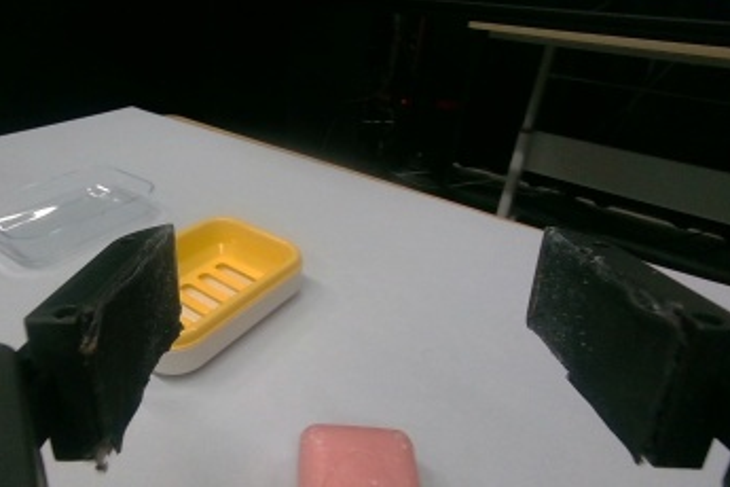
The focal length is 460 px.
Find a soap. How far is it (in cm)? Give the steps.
Location: (358, 458)
Edge pixels: (299, 455), (413, 455)
Size in the image = 413 - 299 = 114 px
Real size ≈ 5.1 cm
Depth = focal length * real size / size in the image = 460 * 5.1 / 114 = 20.6 cm
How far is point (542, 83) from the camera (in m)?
1.487
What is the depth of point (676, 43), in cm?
108.9
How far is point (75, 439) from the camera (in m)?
0.065
